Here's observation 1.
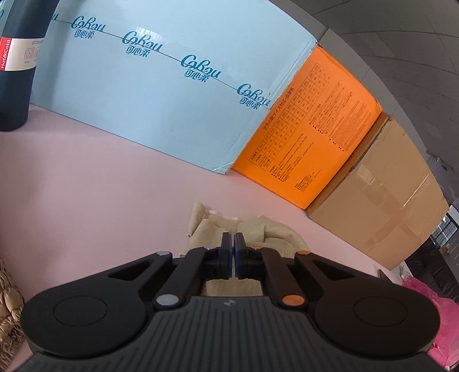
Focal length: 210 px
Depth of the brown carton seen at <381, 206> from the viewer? 393 mm
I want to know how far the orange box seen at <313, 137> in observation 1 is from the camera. 378 mm
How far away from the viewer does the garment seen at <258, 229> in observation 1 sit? 237 mm
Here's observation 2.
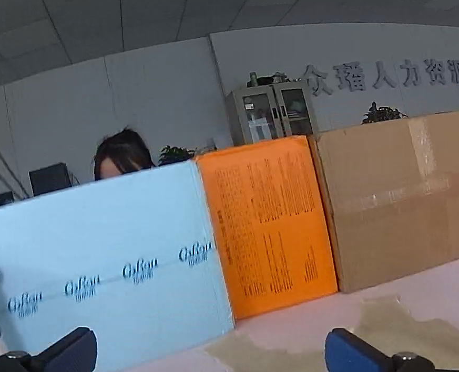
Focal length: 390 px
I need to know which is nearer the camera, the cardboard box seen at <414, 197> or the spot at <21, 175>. the cardboard box seen at <414, 197>
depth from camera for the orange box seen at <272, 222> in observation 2 668 mm
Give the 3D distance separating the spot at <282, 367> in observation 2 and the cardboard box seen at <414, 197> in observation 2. 398 mm
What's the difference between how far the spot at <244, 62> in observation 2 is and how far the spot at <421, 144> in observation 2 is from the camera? 3594 mm
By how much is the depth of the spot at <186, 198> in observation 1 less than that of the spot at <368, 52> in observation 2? 4264 mm
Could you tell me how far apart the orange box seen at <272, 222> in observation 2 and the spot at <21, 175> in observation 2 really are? 3866 mm
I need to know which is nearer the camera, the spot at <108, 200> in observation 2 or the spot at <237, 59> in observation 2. the spot at <108, 200> in observation 2
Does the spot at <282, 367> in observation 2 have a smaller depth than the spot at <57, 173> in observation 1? nope
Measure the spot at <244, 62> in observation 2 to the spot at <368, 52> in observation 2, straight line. 1632 mm
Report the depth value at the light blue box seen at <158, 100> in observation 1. 270 mm
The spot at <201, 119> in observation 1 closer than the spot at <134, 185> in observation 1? nope
